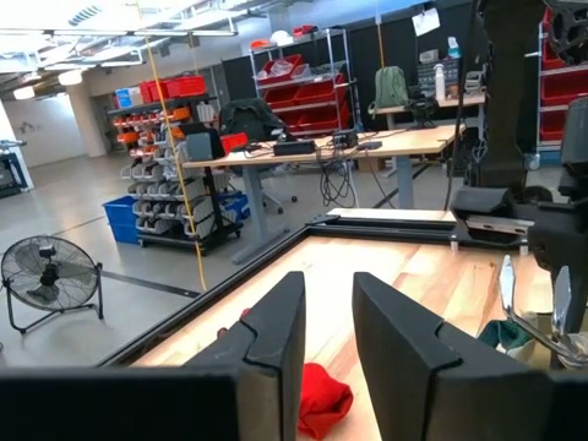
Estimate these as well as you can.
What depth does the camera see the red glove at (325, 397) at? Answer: 14.5 inches
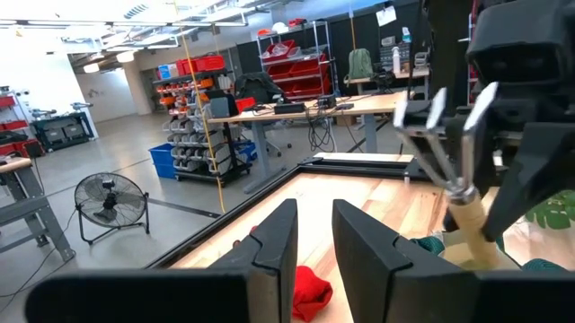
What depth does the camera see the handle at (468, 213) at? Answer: 6.5 inches
